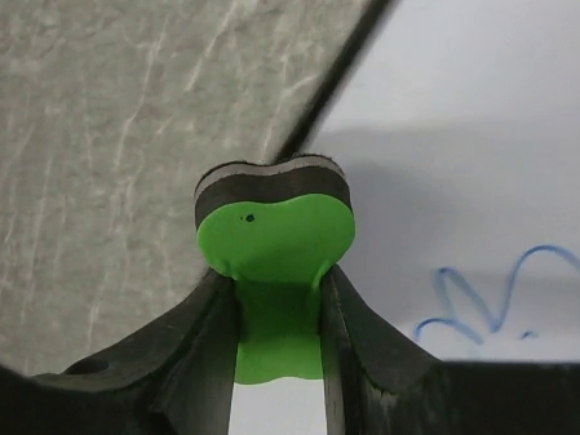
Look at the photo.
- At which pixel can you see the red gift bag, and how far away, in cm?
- can't see any red gift bag
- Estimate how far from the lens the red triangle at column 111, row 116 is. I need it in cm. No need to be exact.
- no red triangle visible
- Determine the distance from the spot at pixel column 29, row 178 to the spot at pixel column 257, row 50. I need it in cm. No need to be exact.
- 30 cm
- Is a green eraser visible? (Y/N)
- Y
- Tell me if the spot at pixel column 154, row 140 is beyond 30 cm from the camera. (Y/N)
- Y
